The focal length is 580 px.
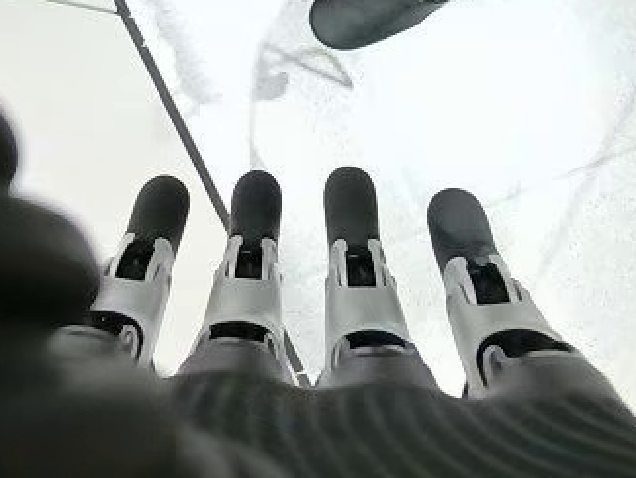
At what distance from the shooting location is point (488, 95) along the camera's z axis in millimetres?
536

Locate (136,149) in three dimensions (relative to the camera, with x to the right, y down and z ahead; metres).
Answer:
(-0.133, -0.065, 0.409)

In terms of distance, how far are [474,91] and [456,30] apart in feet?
0.184

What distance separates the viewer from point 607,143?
0.540 metres

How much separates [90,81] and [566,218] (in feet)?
1.413

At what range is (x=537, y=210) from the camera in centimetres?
56.2

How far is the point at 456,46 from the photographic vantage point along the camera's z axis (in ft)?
1.729

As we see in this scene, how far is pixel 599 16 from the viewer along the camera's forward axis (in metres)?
0.512

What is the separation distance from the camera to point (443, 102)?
541 millimetres

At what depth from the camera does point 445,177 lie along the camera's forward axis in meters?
0.559

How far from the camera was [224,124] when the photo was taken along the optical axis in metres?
0.562

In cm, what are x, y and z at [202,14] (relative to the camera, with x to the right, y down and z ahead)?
(-11.0, -21.4, 53.4)

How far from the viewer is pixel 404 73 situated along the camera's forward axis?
0.536 metres

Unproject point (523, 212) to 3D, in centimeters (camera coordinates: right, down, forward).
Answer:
(18.7, -2.6, 56.3)

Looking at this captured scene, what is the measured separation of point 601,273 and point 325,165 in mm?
271
